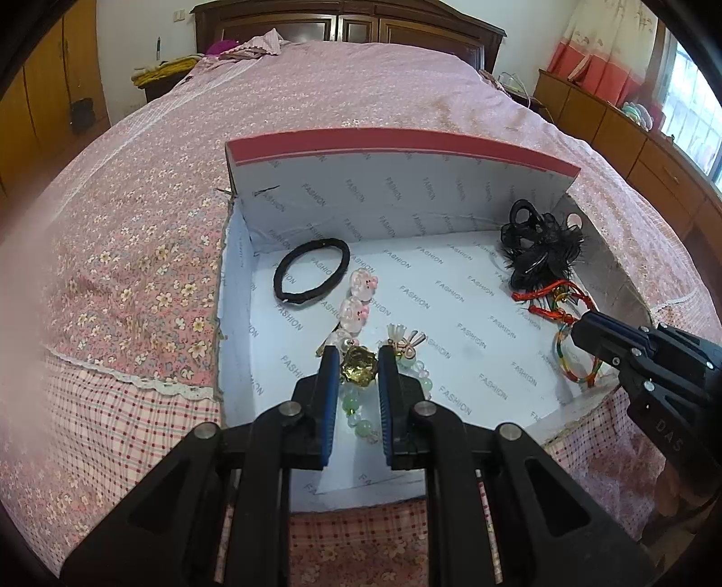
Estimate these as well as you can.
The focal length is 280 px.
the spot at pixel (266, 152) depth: 13.1 centimeters
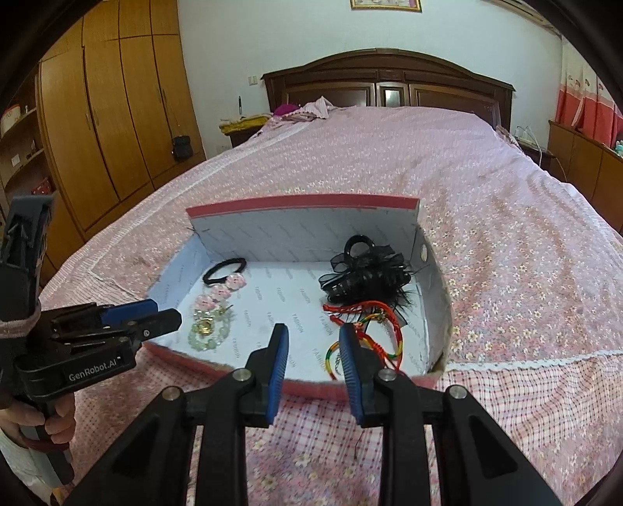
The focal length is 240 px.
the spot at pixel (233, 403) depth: 6.3 centimeters
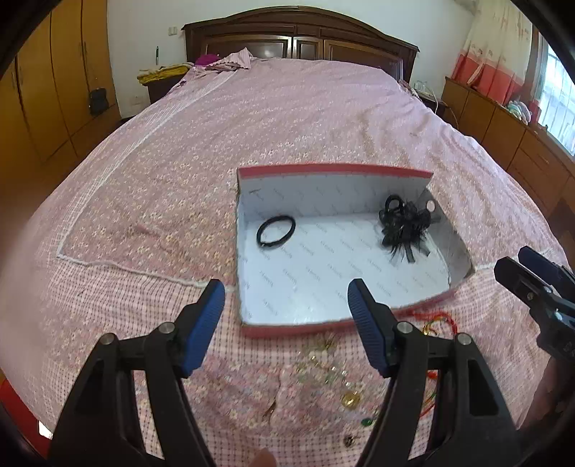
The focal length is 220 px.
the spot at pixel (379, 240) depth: 28.1 centimeters
